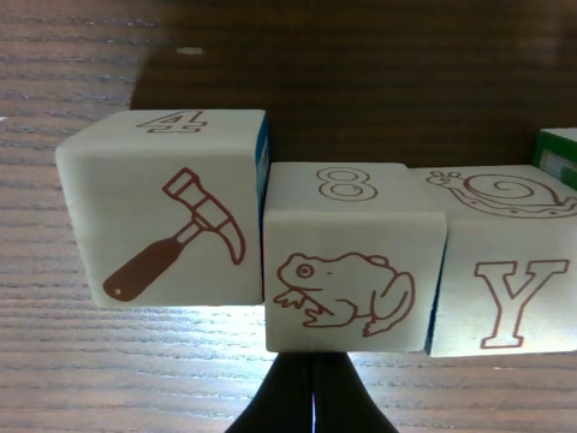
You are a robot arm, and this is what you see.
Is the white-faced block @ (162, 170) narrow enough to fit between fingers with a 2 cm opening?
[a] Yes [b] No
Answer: [b]
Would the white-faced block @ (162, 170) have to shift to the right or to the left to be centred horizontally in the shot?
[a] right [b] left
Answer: [a]
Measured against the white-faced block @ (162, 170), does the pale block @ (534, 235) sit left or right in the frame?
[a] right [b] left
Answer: [a]
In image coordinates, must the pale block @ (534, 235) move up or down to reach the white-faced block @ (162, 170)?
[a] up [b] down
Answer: [a]
